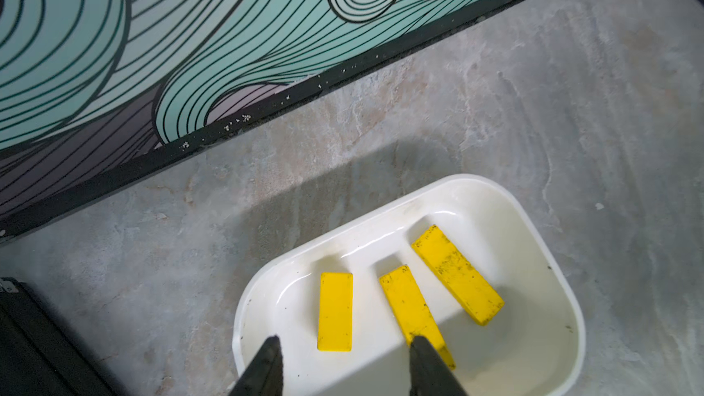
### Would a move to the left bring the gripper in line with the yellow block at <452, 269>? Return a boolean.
false

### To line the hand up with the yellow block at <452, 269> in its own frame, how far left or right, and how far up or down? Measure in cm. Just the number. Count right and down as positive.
(10.1, 9.1)

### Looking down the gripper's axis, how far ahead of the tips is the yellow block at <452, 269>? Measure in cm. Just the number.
13.7

